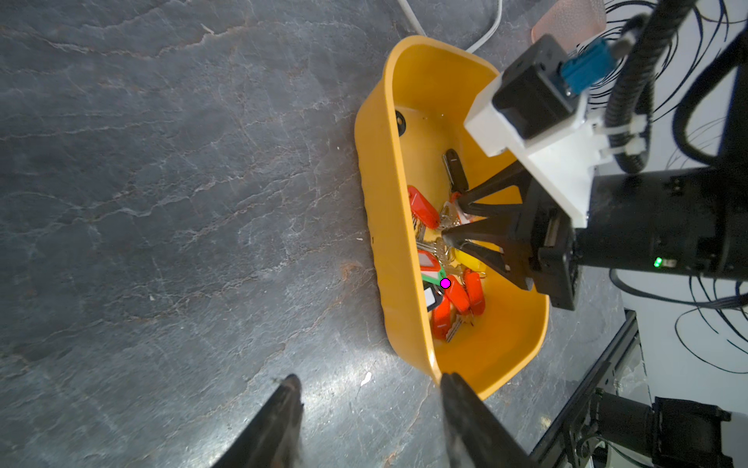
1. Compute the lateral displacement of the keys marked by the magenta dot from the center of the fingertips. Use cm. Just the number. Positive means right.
7.1
